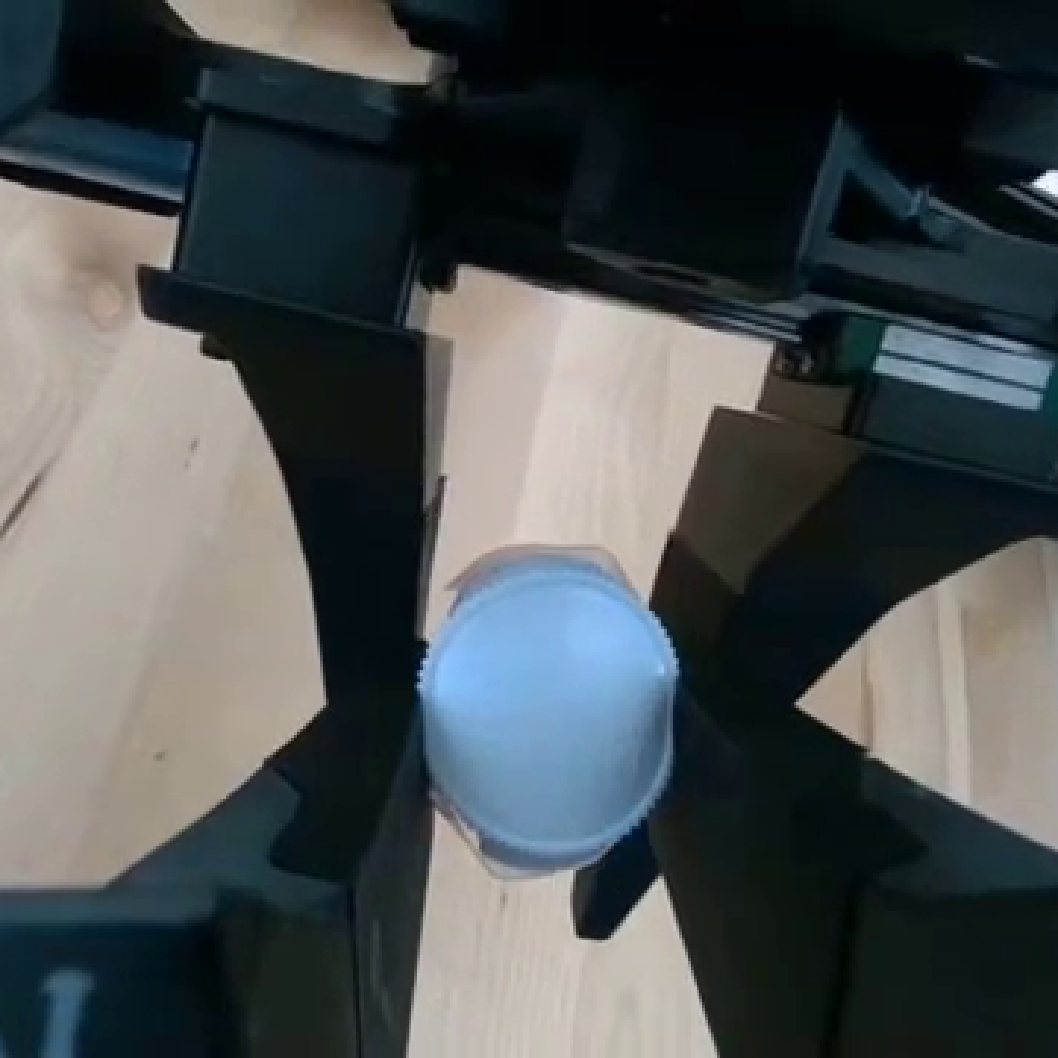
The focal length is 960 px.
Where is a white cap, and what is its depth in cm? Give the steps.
Pixel: (533, 706)
Edges: (549, 548), (549, 871)
Size in pixels = 871 - 548 = 323 px
Physical size ~ 3.1 cm
Distance = focal length * physical size / size in pixels = 960 * 3.1 / 323 = 9.2 cm
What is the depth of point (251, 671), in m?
0.275
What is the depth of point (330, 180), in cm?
9.2
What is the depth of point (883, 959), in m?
0.059
